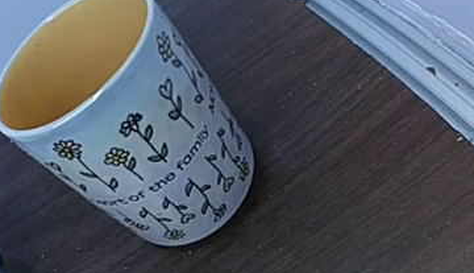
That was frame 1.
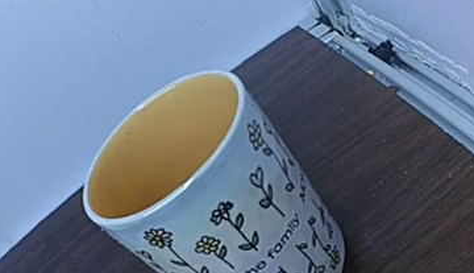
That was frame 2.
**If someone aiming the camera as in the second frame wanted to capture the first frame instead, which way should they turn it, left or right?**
right

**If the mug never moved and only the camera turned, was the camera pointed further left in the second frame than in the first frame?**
yes

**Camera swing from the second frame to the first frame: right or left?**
right

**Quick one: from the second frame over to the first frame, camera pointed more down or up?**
down

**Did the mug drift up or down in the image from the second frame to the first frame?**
up

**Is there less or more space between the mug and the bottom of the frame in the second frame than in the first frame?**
less

